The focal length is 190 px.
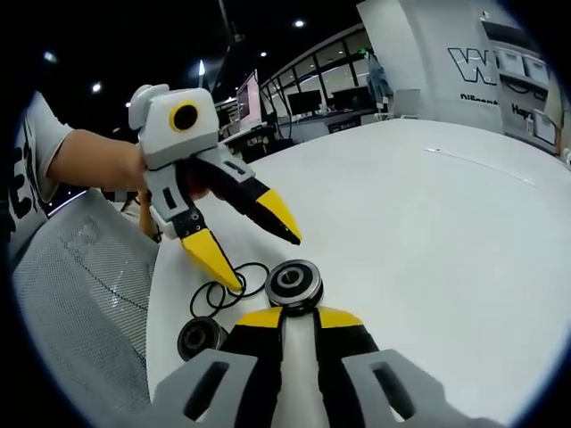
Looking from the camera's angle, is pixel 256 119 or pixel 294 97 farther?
pixel 294 97

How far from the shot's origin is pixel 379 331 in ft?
0.310

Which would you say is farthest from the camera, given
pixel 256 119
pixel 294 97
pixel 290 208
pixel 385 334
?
pixel 294 97

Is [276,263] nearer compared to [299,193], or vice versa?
[276,263]

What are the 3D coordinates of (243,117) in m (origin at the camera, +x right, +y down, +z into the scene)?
(-0.245, -0.500, 0.809)

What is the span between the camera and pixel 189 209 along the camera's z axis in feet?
0.403

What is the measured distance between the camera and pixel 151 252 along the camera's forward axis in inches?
10.51

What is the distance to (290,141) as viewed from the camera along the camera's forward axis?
2.405 m

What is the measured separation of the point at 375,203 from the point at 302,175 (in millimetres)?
188

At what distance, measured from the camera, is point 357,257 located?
15.5 centimetres

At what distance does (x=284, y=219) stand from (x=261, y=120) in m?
0.642

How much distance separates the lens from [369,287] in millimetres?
125

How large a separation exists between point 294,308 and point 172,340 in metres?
0.121

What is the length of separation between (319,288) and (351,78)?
12.603 feet

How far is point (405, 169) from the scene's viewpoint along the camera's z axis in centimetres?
27.5

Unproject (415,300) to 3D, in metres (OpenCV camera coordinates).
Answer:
(0.084, 0.056, 0.102)

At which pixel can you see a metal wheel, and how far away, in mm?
(295, 283), 126 mm

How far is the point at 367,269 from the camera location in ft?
0.459
